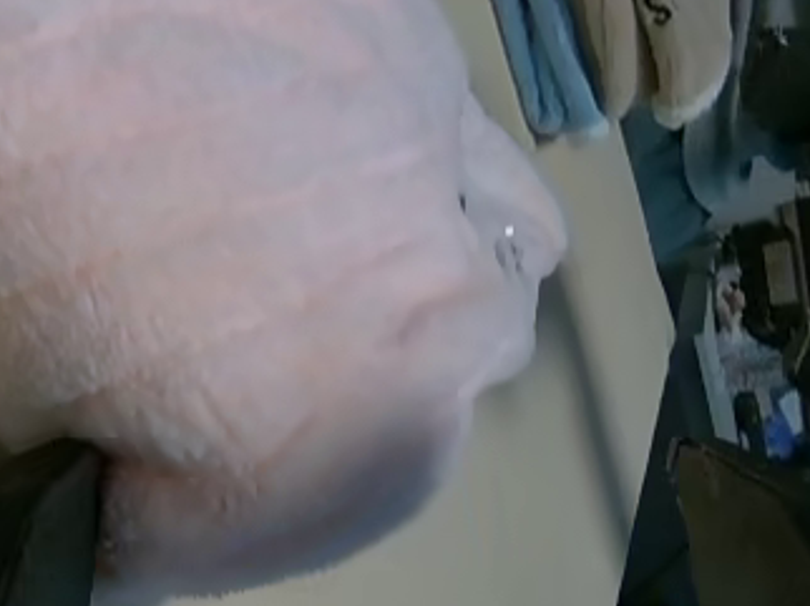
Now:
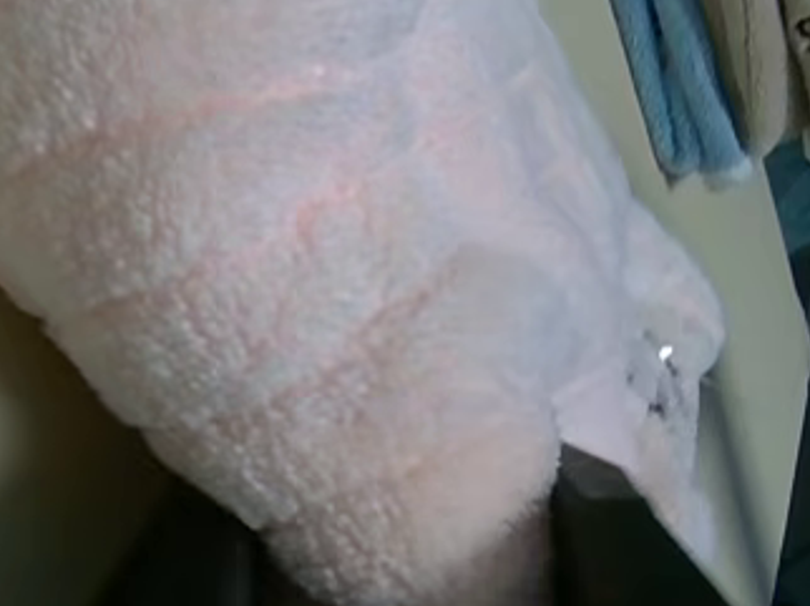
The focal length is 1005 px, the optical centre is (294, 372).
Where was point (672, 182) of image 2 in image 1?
[540, 142]
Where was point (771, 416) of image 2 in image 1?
[633, 370]
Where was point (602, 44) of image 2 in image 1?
[474, 7]
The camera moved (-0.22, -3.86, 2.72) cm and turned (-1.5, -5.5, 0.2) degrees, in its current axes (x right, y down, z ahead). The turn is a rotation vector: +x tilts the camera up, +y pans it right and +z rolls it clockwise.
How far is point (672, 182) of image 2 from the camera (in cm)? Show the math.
Same point in image 1: (540, 142)
Lens distortion: small
With the camera's turn undone = (540, 142) rotated by (1.5, 5.5, -0.2) degrees = (646, 106)
Shift in y = 106 - 182 = -76 px
Pixels from centre = 106 - 372 = -266 px
Depth = (focal length * move down - pixels from centre * move ahead) / shift = (1005 * (-3.86) - (-266) * 2.72) / (-76) = (-3879.3 - (-723.52)) / (-76) = -3155.78 / (-76) = 41.5 cm
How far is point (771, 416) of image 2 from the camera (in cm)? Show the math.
Same point in image 1: (633, 370)
Lens distortion: small
With the camera's turn undone = (633, 370) rotated by (1.5, 5.5, -0.2) degrees = (745, 342)
Shift in y = 342 - 416 = -74 px
Pixels from centre = 342 - 372 = -30 px
Depth = (focal length * move down - pixels from centre * move ahead) / shift = (1005 * (-3.86) - (-30) * 2.72) / (-74) = (-3879.3 - (-81.6)) / (-74) = -3797.7 / (-74) = 51.3 cm
